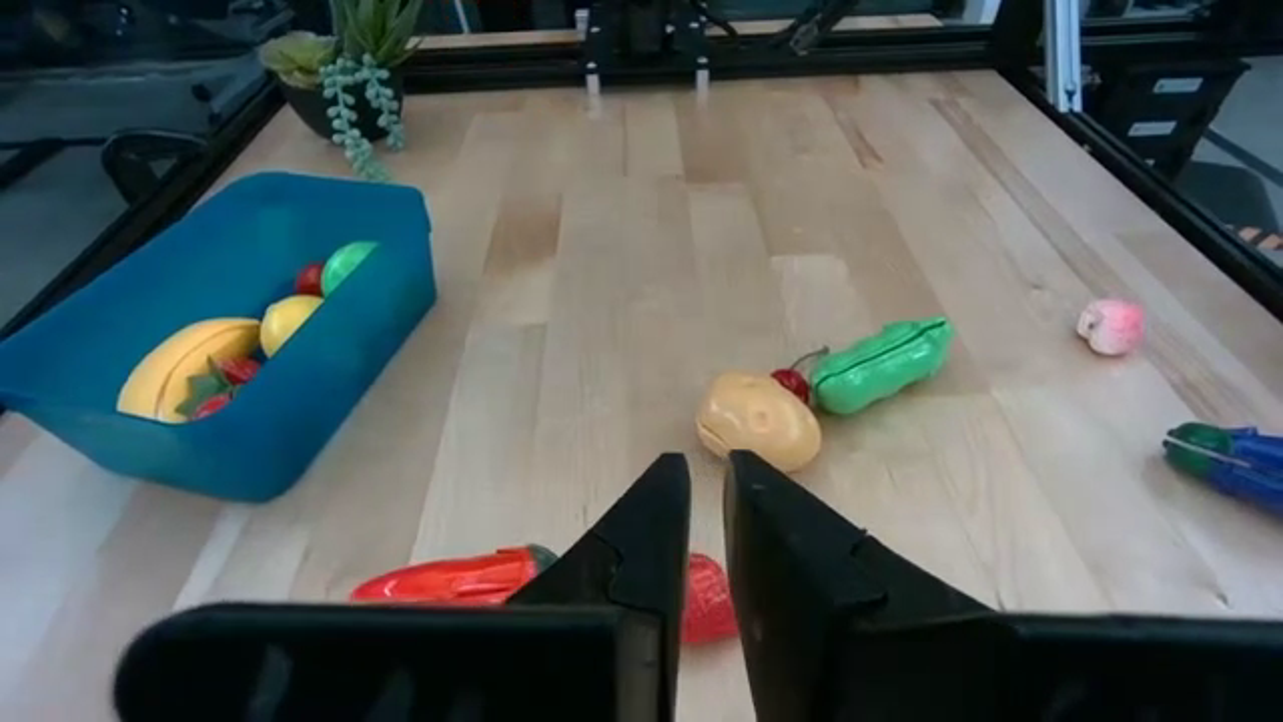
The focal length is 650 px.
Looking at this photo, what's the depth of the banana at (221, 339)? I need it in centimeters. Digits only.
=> 33.9
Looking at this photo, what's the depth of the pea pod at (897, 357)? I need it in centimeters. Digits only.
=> 31.6
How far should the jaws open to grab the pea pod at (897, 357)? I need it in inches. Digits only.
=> 1.1
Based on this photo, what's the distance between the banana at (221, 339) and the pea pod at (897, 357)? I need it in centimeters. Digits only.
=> 34.7
